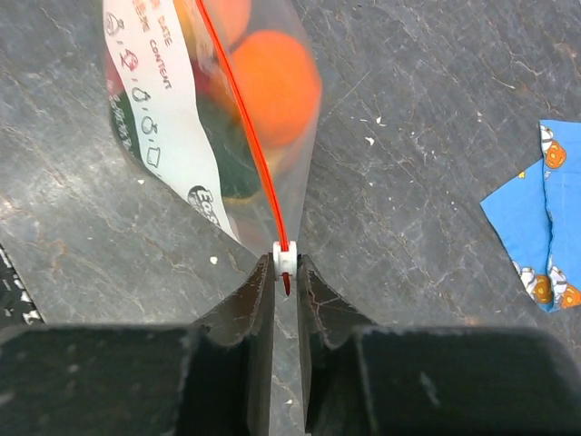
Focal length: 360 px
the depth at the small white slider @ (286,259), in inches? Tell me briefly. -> The depth is 5.3 inches.
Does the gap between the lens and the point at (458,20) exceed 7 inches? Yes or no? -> yes
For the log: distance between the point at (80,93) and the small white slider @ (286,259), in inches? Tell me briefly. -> Just about 11.3 inches.
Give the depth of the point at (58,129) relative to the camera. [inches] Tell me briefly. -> Roughly 12.1 inches.
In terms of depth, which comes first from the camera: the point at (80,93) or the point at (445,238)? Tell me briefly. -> Pretty sure it's the point at (80,93).
